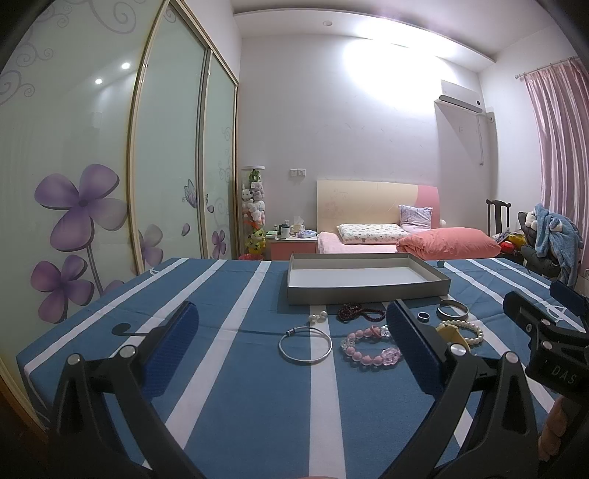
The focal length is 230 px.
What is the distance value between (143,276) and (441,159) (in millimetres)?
2980

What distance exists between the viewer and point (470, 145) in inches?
83.88

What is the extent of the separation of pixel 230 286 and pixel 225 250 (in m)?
1.729

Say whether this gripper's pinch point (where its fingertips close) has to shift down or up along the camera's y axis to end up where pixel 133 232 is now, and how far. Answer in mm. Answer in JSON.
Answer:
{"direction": "up", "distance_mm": 69}

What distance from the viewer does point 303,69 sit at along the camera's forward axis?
6.848 feet

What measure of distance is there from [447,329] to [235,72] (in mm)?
2780

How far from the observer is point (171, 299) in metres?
0.379

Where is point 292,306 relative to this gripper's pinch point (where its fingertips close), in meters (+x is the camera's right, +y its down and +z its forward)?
(-0.002, 0.078, 0.242)

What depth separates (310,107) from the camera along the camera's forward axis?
2190 mm

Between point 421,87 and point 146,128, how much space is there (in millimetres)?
2960

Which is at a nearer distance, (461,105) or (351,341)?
(351,341)

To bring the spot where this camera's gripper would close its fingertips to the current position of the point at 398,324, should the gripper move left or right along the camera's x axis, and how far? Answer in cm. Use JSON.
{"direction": "right", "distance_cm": 4.8}

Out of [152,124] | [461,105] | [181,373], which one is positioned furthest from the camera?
[461,105]

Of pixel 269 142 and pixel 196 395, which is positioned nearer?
pixel 196 395

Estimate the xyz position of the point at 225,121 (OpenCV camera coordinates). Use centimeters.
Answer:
(-68.0, -116.9, 194.1)

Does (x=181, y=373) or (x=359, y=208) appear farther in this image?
(x=359, y=208)

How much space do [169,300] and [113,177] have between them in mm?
677

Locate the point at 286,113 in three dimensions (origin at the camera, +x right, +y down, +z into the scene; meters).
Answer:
(-0.083, -1.393, 2.216)

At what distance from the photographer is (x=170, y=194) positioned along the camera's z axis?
3.894 ft

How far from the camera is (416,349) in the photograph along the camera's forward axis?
0.238 feet

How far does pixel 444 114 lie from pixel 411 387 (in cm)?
314.9

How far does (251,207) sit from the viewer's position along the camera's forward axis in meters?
2.217

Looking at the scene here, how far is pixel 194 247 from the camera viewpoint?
1.522m

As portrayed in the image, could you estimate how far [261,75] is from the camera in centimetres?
212.3

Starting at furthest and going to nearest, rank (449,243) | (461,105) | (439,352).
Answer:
1. (461,105)
2. (449,243)
3. (439,352)

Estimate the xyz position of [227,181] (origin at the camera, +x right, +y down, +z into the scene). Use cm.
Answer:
(-66.6, -59.1, 215.1)

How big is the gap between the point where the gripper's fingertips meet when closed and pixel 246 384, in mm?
146
